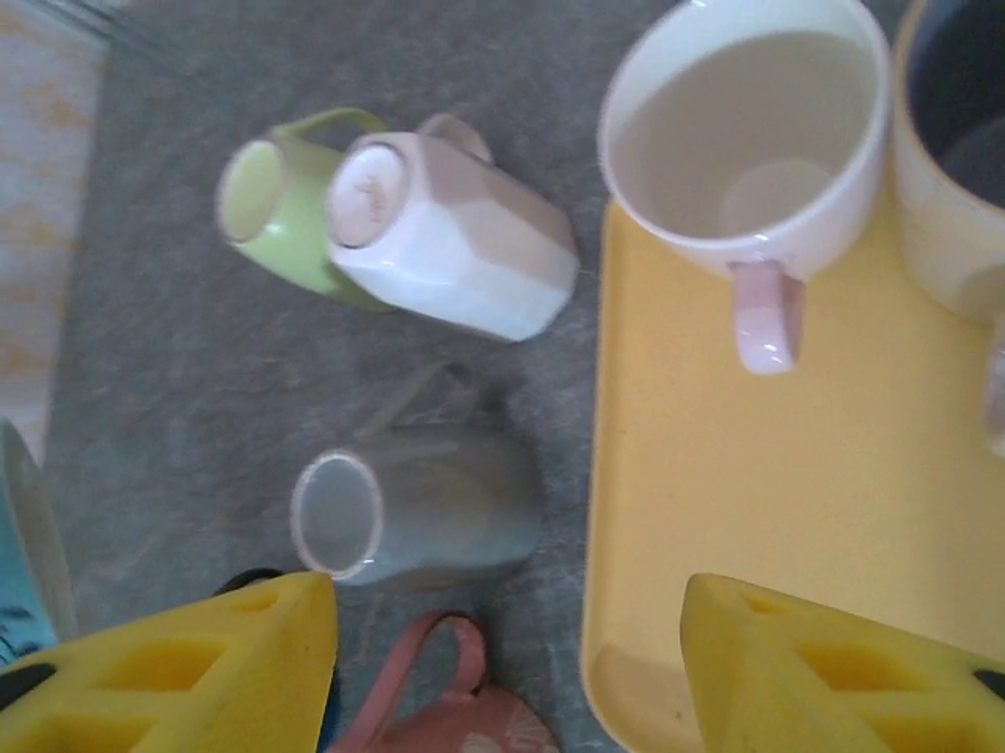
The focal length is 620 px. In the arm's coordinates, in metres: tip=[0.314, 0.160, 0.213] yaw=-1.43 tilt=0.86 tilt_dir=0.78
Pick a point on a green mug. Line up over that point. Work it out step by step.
Green mug: pixel (274, 184)
Spot straight below the gripper: (777, 534)
Error right in the image ≈ -0.197 m
Error up in the image ≈ 0.165 m
Image right, in the arm's axes = (cos(yaw), sin(yaw)) = (cos(-1.43), sin(-1.43)) = (0.140, -0.990)
Image up, in the arm's axes = (-sin(yaw), cos(yaw)) = (0.990, 0.140)
Move = error right × image right + error up × image up = -0.197 × (0.140, -0.990) + 0.165 × (0.990, 0.140) = (0.136, 0.218) m
Target = tip + move = (0.314, 0.160) + (0.136, 0.218) = (0.450, 0.378) m
Distance to move = √(0.136² + 0.218²) = 0.257 m
Already lined up (within 0.02 m)? 0.257 ≥ 0.02, so no
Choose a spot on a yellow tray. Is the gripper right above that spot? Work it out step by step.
Yellow tray: pixel (839, 482)
Spot straight below the gripper: (777, 534)
Error right in the image ≈ 0.024 m
Error up in the image ≈ 0.021 m
Image right, in the arm's axes = (cos(yaw), sin(yaw)) = (cos(-1.43), sin(-1.43)) = (0.140, -0.990)
Image up, in the arm's axes = (-sin(yaw), cos(yaw)) = (0.990, 0.140)
Move = error right × image right + error up × image up = 0.024 × (0.140, -0.990) + 0.021 × (0.990, 0.140) = (0.024, -0.021) m
Target = tip + move = (0.314, 0.160) + (0.024, -0.021) = (0.338, 0.139) m
Distance to move = √(0.024² + (-0.021)²) = 0.032 m
Lined up (within 0.02 m)? 0.032 ≥ 0.02, so no
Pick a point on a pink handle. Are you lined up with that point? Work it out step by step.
Pink handle: pixel (368, 728)
Spot straight below the gripper: (777, 534)
Error right in the image ≈ -0.141 m
Error up in the image ≈ -0.076 m
Image right, in the arm's axes = (cos(yaw), sin(yaw)) = (cos(-1.43), sin(-1.43)) = (0.140, -0.990)
Image up, in the arm's axes = (-sin(yaw), cos(yaw)) = (0.990, 0.140)
Move = error right × image right + error up × image up = -0.141 × (0.140, -0.990) + (-0.076) × (0.990, 0.140) = (-0.095, 0.129) m
Target = tip + move = (0.314, 0.160) + (-0.095, 0.129) = (0.219, 0.289) m
Distance to move = √((-0.095)² + 0.129²) = 0.160 m
Lined up (within 0.02 m)? 0.160 ≥ 0.02, so no
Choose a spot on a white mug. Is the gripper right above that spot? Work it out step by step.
White mug: pixel (745, 118)
Spot straight below the gripper: (777, 534)
Error right in the image ≈ 0.012 m (measured in the arm's xy plane; from this camera angle, the point appears left of the landing spot)
Error up in the image ≈ 0.153 m
Image right, in the arm's axes = (cos(yaw), sin(yaw)) = (cos(-1.43), sin(-1.43)) = (0.140, -0.990)
Image up, in the arm's axes = (-sin(yaw), cos(yaw)) = (0.990, 0.140)
Move = error right × image right + error up × image up = 0.012 × (0.140, -0.990) + 0.153 × (0.990, 0.140) = (0.153, 0.010) m
Target = tip + move = (0.314, 0.160) + (0.153, 0.010) = (0.467, 0.170) m
Distance to move = √(0.153² + 0.010²) = 0.153 m
Lined up (within 0.02 m)? 0.153 ≥ 0.02, so no
